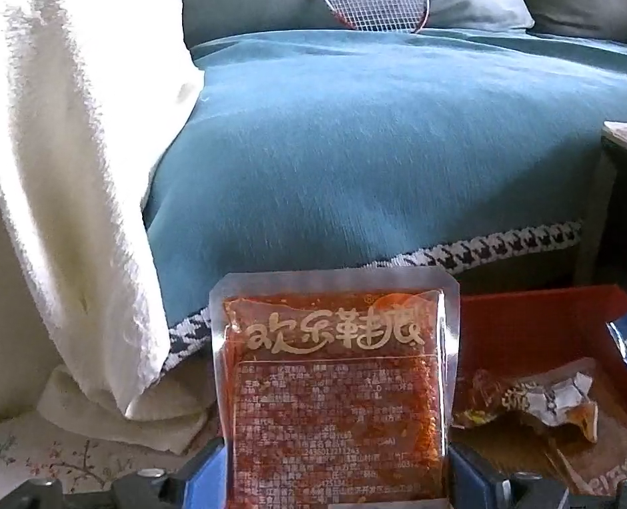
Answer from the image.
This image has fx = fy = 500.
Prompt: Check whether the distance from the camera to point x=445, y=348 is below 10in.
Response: yes

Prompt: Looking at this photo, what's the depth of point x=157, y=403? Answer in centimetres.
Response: 30cm

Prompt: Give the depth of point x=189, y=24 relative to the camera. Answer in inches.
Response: 28in

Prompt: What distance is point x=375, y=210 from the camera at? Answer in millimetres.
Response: 312mm

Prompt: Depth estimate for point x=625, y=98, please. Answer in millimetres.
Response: 402mm

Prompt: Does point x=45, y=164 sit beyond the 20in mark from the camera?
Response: no

